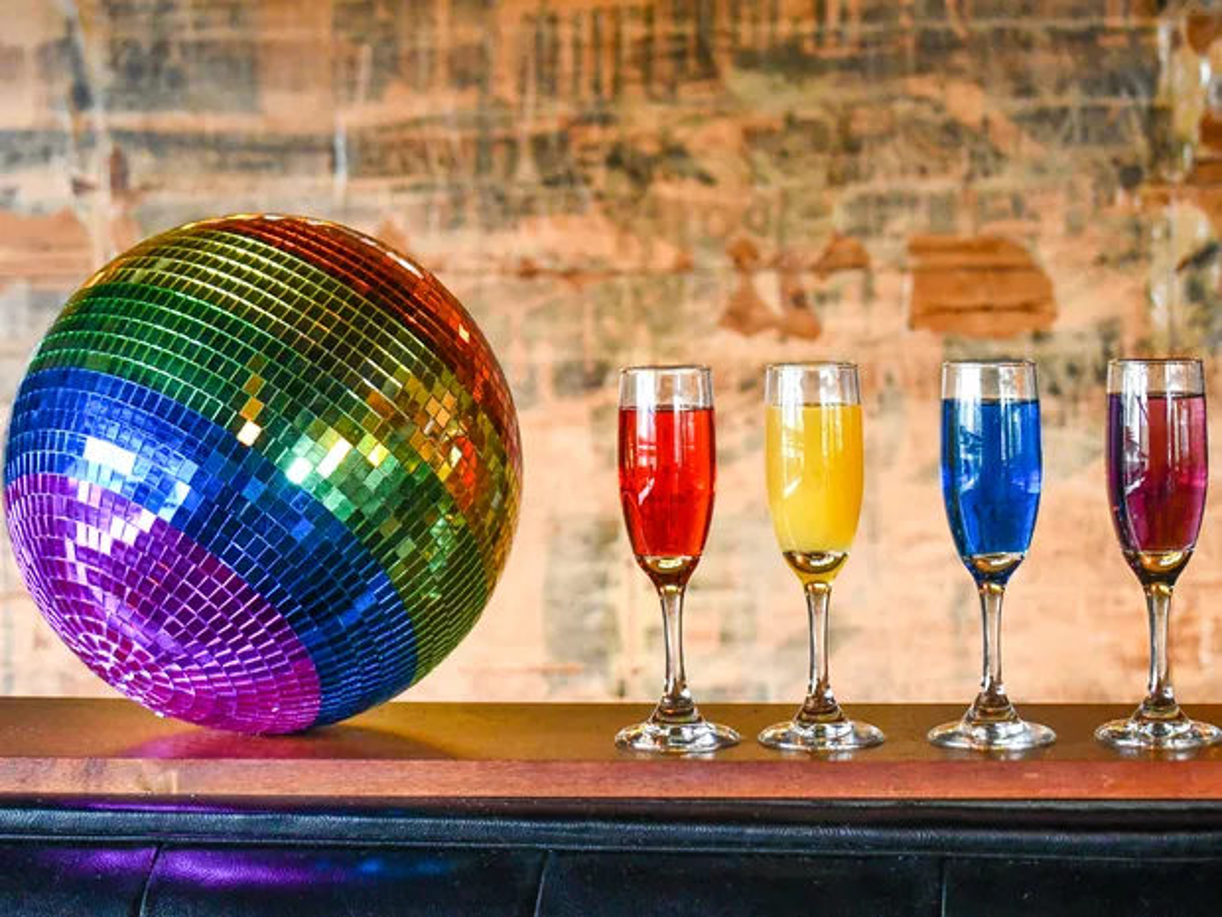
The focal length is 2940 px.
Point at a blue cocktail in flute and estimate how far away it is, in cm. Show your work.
Position in the image: (992, 523)
Edges: (992, 361), (992, 748)
Span in pixels = 748 - 361 = 387 px
Actual span ≈ 20.1 cm
Distance = focal length * actual span / span in pixels = 2940 * 20.1 / 387 = 152.7 cm
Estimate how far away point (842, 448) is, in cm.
154.4
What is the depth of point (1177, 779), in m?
1.482
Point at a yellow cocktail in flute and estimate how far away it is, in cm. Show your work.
Position in the image: (814, 525)
Edges: (811, 363), (822, 750)
Span in pixels = sqrt((822 - 811)^2 + (750 - 363)^2) = 387 px
Actual span ≈ 20.4 cm
Distance = focal length * actual span / span in pixels = 2940 * 20.4 / 387 = 155.0 cm
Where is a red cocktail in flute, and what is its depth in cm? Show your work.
Position in the image: (667, 529)
Edges: (663, 367), (675, 750)
Span in pixels = sqrt((675 - 663)^2 + (750 - 367)^2) = 383 px
Actual span ≈ 20.1 cm
Distance = focal length * actual span / span in pixels = 2940 * 20.1 / 383 = 154.3 cm
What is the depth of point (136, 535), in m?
1.488
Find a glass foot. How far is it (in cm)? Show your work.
Position in the image: (677, 738)
Edges: (615, 738), (738, 736)
Span in pixels = sqrt((738 - 615)^2 + (738 - 736)^2) = 123 px
Actual span ≈ 6.5 cm
Distance = focal length * actual span / span in pixels = 2940 * 6.5 / 123 = 155.4 cm
